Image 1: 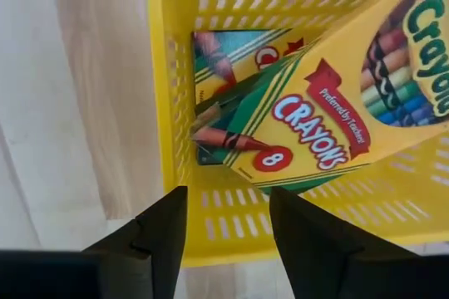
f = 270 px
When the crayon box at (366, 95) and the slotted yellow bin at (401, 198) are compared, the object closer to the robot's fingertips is the crayon box.
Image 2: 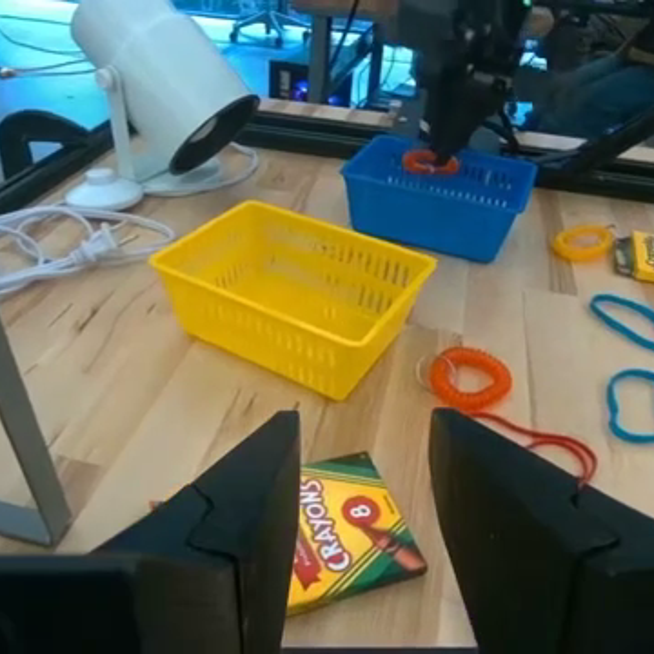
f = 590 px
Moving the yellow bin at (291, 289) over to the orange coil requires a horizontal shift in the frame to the right.
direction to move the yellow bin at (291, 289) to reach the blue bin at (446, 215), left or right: right
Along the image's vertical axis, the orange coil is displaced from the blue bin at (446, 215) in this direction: down.
